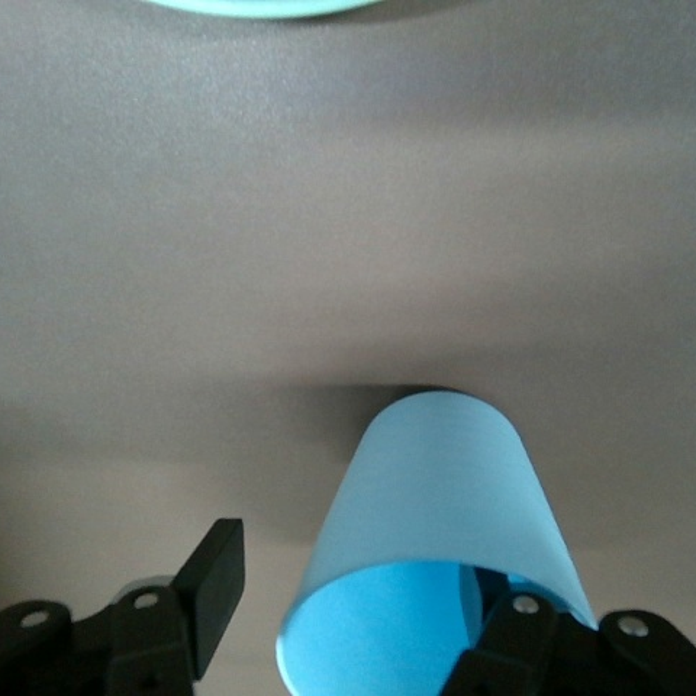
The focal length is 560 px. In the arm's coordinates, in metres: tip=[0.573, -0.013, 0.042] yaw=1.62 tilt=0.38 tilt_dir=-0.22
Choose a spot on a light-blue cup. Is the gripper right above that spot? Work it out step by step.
Light-blue cup: pixel (441, 496)
Going straight down, the gripper lands at: (370, 465)
Offset right in the image ≈ 0.026 m
Offset up in the image ≈ 0.042 m (as if seen from straight overhead; perspective puts the point's pixel below the landing spot)
Image right, in the arm's axes = (cos(yaw), sin(yaw)) = (cos(1.62), sin(1.62)) = (-0.049, 0.999)
Image up, in the arm's axes = (-sin(yaw), cos(yaw)) = (-0.999, -0.049)
Move = offset right × image right + offset up × image up = 0.026 × (-0.049, 0.999) + 0.042 × (-0.999, -0.049) = (-0.043, 0.024) m
Target = tip + move = (0.573, -0.013) + (-0.043, 0.024) = (0.530, 0.011) m
Length of the move = √((-0.043)² + 0.024²) = 0.049 m
Lined up (within 0.02 m)? 0.049 ≥ 0.02, so no
